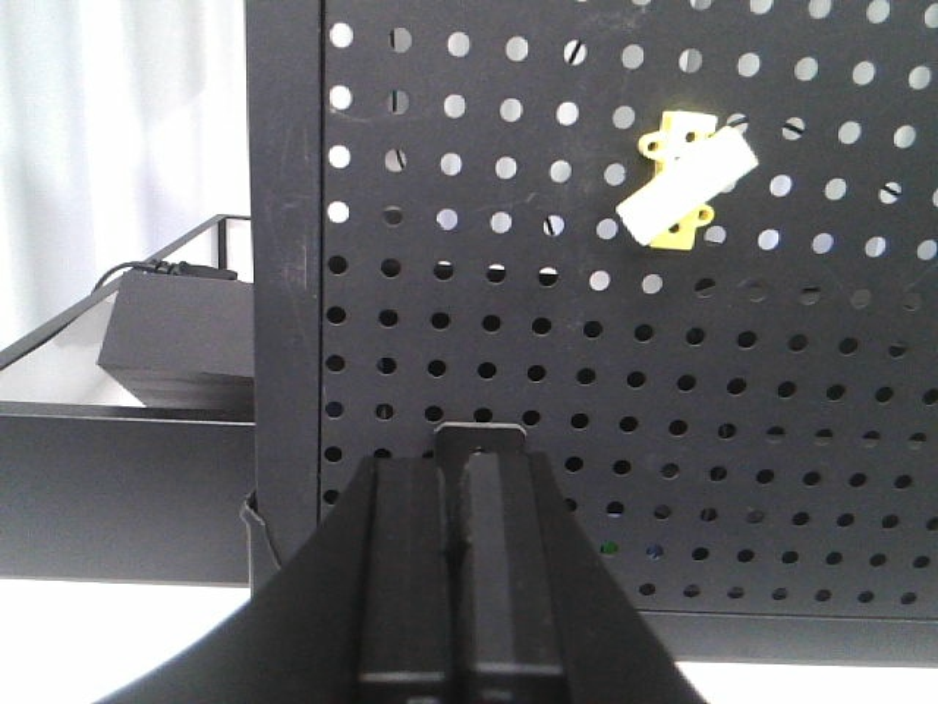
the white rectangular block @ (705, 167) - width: 0.5 inches.
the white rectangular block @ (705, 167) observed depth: 7.5 inches.
